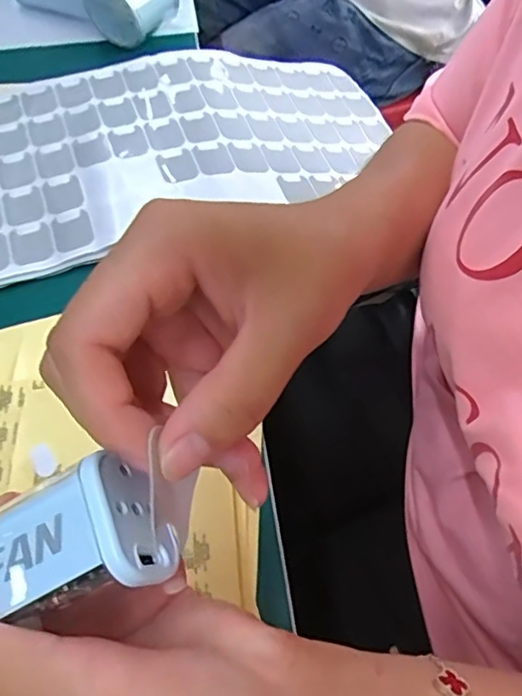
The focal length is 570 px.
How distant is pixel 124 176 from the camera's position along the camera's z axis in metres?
0.41

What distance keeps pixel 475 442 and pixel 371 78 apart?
0.74 m

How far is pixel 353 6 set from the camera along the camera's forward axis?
30.45 inches

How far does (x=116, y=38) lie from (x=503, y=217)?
1.388 feet

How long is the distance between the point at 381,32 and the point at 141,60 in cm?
44.7

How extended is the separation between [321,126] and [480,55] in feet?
0.66

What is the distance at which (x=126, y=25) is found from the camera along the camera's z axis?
1.657ft

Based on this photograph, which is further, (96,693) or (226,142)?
(226,142)

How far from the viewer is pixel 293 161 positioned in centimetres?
44.3

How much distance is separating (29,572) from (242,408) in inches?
2.83

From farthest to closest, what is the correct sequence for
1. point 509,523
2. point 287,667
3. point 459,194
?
1. point 459,194
2. point 509,523
3. point 287,667

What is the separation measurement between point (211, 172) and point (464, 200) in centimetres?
21.6

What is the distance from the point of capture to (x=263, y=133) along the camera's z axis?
45.6 cm

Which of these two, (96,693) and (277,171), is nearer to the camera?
(96,693)

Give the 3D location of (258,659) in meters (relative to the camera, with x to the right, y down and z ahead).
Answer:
(0.000, 0.090, 0.164)

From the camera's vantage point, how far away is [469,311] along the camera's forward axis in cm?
23.7

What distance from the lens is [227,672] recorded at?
0.15m

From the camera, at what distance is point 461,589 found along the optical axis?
34.4 centimetres

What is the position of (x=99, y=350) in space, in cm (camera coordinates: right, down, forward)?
(-4.2, 0.1, 15.8)

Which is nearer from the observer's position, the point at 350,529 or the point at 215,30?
the point at 350,529

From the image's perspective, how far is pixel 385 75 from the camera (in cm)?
84.2

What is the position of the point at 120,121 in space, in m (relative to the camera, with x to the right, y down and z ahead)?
(-0.101, -0.167, 0.447)

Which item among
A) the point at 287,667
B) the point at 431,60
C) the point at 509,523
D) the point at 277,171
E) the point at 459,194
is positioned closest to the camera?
the point at 287,667
